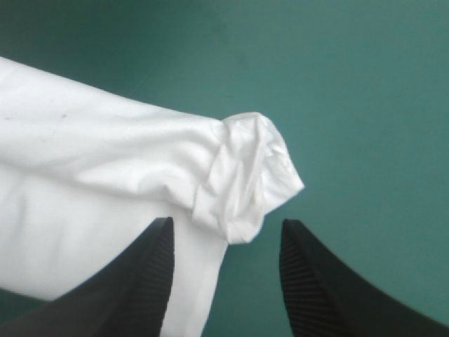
The distance separating the T-shirt at (246,182) from the fingertips is 61 mm.
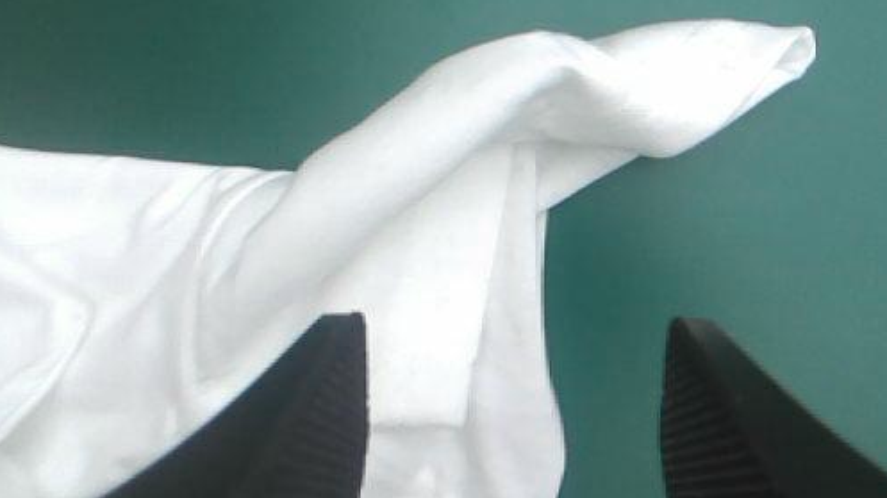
The distance separating the T-shirt at (650,90) from the fingertips is 119 mm.
